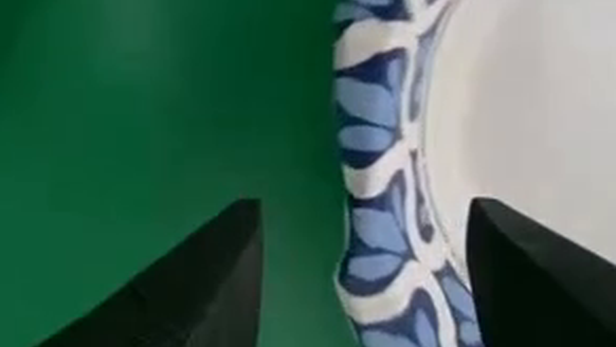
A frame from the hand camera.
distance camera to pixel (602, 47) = 0.18 metres
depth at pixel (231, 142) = 0.18 metres
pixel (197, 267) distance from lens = 0.08 metres
